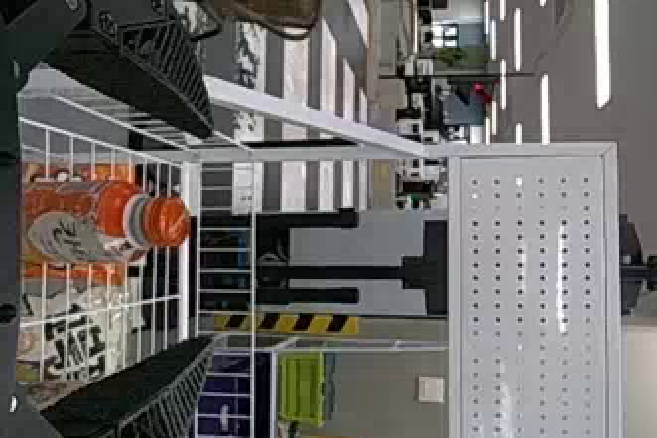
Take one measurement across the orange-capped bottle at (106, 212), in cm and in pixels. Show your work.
Actual size ≈ 6.1 cm
Edges: (106, 181), (106, 262)
Size in pixels = 262 − 181 = 81 px
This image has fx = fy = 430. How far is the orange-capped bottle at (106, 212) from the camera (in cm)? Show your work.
Distance from the camera = focal length × actual size / size in pixels = 430 × 6.1 / 81 = 32.4 cm
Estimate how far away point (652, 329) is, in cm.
198.4
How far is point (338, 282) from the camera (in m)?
2.270
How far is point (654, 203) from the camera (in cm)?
288.2
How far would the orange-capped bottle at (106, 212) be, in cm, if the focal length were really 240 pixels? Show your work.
Distance from the camera = focal length × actual size / size in pixels = 240 × 6.1 / 81 = 18.1 cm
